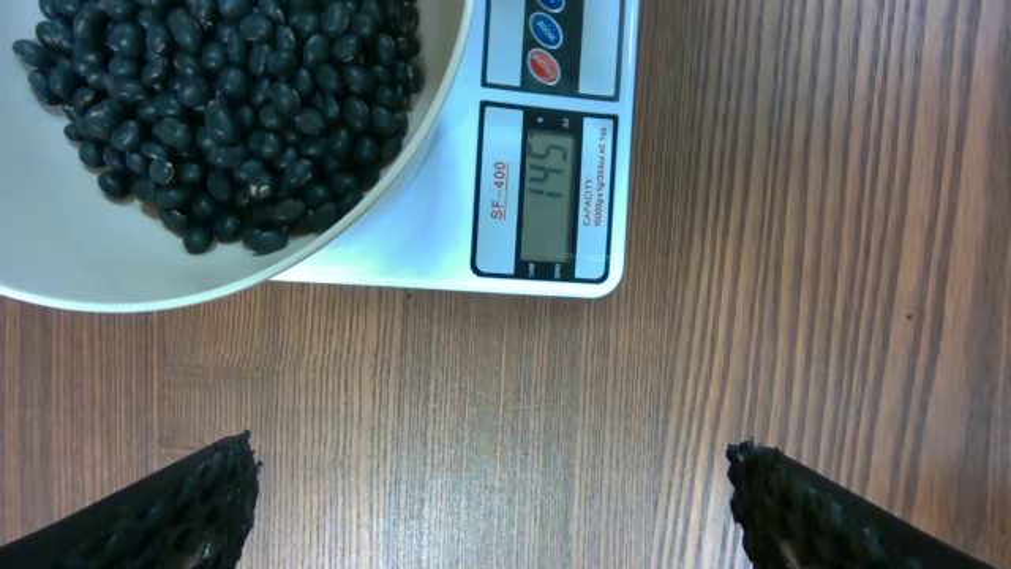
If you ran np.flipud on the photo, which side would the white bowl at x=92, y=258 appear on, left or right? left
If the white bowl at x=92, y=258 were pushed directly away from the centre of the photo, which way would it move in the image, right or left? left
